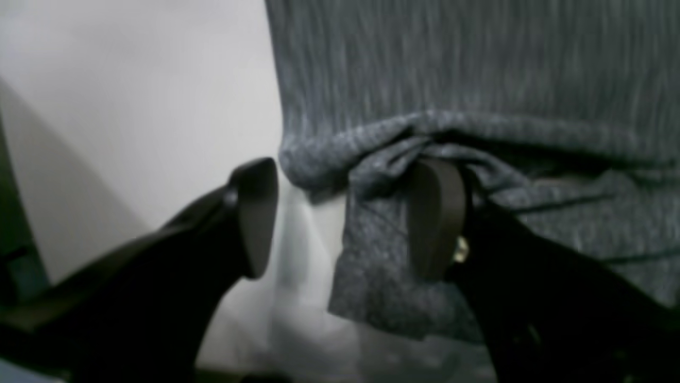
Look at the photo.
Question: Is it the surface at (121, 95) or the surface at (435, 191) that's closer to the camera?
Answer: The surface at (435, 191).

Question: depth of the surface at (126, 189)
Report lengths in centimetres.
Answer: 15.6 centimeters.

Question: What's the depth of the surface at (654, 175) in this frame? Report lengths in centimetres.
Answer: 9.4 centimeters.

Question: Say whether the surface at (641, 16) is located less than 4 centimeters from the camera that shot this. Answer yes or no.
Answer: No.

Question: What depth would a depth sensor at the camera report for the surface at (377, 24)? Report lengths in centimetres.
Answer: 10.2 centimeters.

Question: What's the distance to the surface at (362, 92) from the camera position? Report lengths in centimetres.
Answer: 10.9 centimeters.

